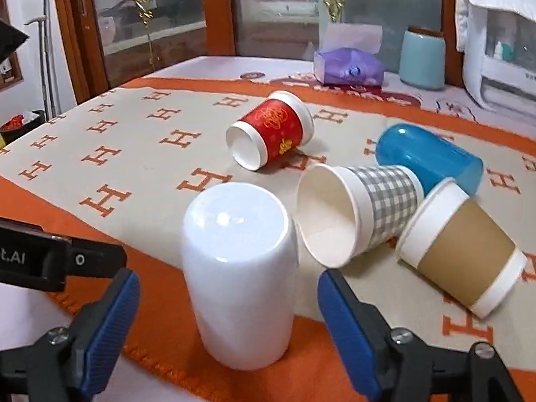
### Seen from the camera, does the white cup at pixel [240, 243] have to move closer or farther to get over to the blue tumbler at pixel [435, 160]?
Farther

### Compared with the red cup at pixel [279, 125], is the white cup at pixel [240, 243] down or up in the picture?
Down

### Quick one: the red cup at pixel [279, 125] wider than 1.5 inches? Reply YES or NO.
YES

